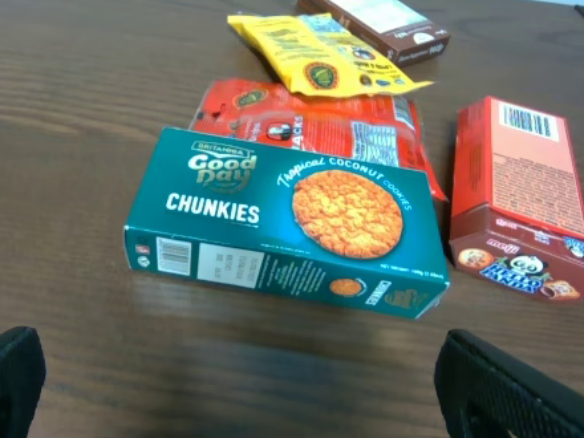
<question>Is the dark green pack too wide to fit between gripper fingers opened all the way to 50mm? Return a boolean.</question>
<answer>True</answer>
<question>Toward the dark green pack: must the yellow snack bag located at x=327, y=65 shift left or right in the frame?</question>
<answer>Left.</answer>
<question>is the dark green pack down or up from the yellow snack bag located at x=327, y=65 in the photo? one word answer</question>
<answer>Down.</answer>
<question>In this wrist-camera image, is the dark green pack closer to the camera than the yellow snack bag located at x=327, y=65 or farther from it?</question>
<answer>Closer.</answer>
